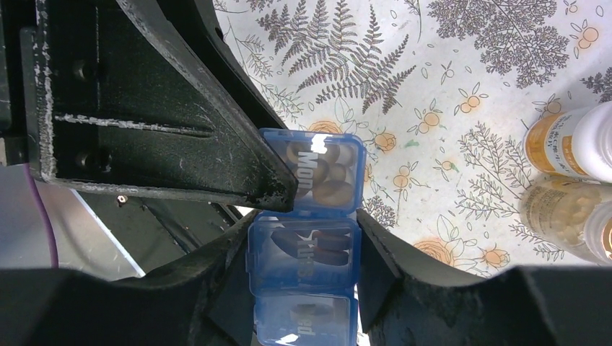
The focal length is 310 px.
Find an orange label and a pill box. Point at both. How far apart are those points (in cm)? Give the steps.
Orange label: at (566, 143), depth ~ 19.5 cm
Pill box: at (324, 156), depth ~ 11.4 cm
Offset across the image ~ 15.8 cm
Depth offset = 19.5 - 11.4 = 8.1 cm
Total distance = sqrt(offset across the image**2 + depth offset**2) = sqrt(15.8**2 + 8.1**2) = 17.8 cm
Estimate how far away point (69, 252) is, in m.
0.381
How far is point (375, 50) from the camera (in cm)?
28.2
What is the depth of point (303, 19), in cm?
29.5
